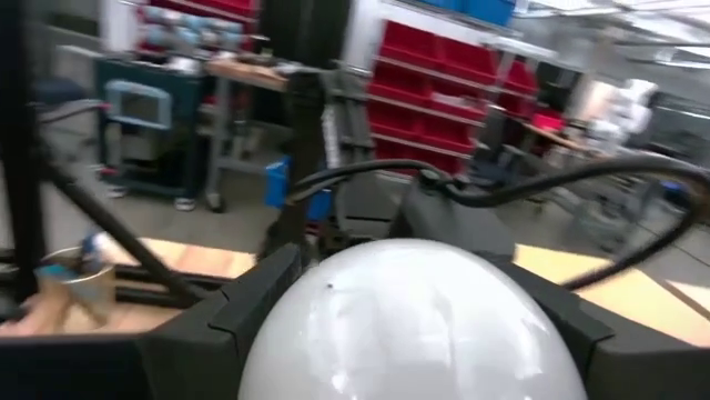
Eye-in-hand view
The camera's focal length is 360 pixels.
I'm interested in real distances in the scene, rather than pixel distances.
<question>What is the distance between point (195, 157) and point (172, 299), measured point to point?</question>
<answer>2.00 m</answer>
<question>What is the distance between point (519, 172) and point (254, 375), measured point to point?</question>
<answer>3.82 m</answer>
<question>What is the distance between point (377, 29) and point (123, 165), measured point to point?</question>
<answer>2.17 m</answer>
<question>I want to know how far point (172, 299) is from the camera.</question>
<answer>0.56 m</answer>
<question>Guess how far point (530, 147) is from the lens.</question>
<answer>3.57 m</answer>
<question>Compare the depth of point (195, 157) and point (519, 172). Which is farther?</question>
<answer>point (519, 172)</answer>
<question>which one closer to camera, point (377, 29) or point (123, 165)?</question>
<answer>point (123, 165)</answer>
